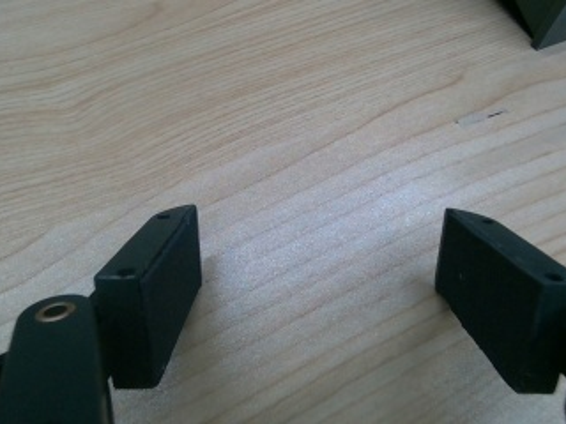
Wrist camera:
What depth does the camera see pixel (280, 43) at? Roughly 15.9 centimeters from the viewpoint.
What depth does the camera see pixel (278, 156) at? Roughly 13.0 centimeters from the viewpoint.
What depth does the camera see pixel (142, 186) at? Roughly 12.3 centimeters from the viewpoint.
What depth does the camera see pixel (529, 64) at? Roughly 15.5 centimeters from the viewpoint.
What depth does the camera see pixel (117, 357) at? Roughly 6.7 centimeters from the viewpoint.
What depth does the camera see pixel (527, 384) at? Roughly 6.8 centimeters from the viewpoint.
